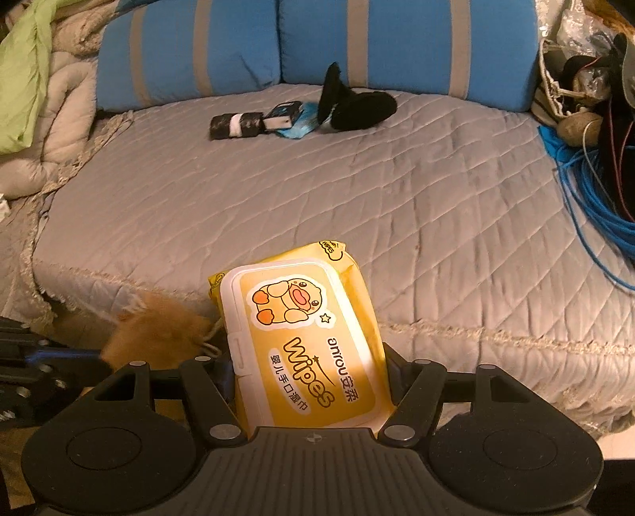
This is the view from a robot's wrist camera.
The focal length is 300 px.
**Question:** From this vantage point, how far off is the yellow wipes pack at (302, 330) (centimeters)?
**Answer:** Somewhere near 11.6 cm.

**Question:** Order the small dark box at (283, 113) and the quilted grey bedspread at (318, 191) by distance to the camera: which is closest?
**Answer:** The nearer one is the quilted grey bedspread.

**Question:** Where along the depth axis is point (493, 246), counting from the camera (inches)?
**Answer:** Roughly 11.4 in.

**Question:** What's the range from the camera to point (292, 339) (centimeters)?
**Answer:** 11.3 cm.

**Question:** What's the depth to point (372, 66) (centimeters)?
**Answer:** It's 50.6 cm away.

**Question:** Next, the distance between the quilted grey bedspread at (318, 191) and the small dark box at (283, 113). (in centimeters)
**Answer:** Somewhere around 19.1 cm.

